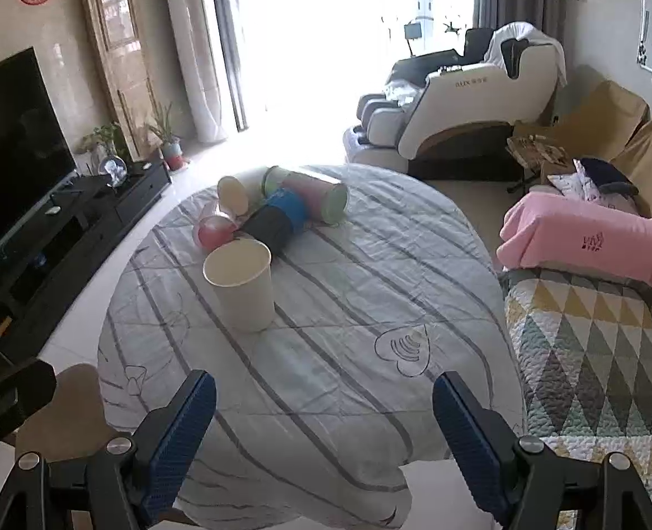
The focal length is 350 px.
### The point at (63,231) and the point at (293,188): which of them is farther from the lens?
The more distant is the point at (63,231).

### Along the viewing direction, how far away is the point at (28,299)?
Estimated at 113.4 centimetres.

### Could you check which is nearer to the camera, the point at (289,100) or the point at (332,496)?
The point at (332,496) sits closer.

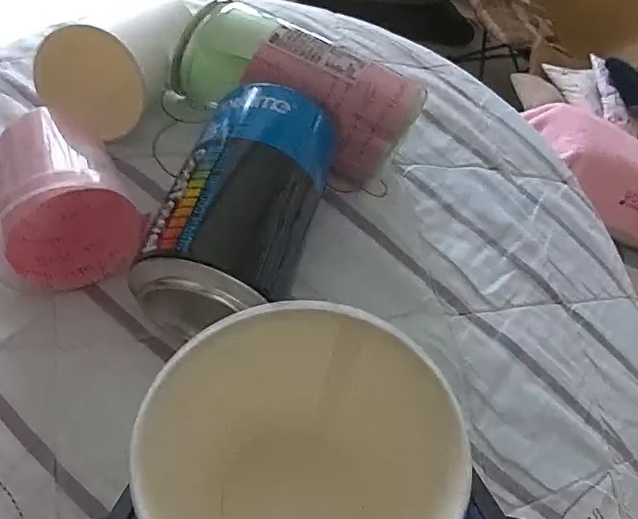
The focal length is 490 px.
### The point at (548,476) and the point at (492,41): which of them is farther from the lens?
The more distant is the point at (492,41).

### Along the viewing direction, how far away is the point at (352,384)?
Estimated at 11.0 centimetres.

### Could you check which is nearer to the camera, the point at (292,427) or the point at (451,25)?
The point at (292,427) sits closer.

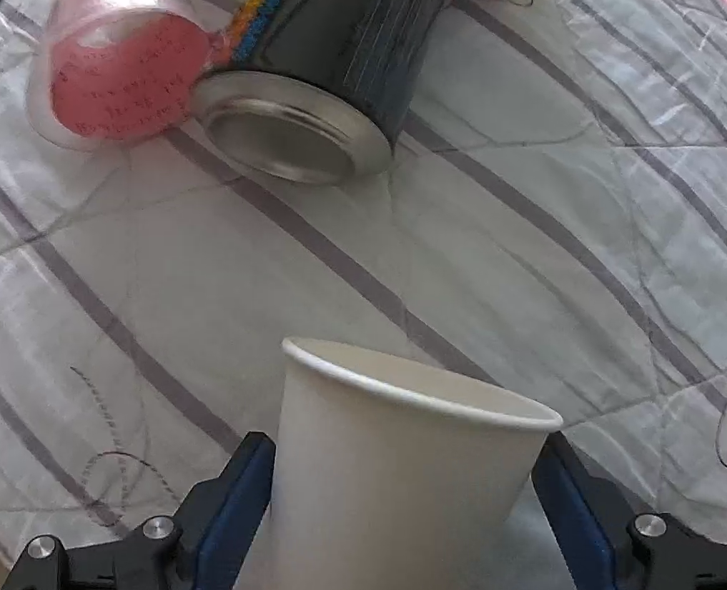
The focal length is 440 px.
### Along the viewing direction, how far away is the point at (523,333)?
Estimated at 14.6 centimetres.

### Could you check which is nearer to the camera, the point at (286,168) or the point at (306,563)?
The point at (306,563) sits closer.

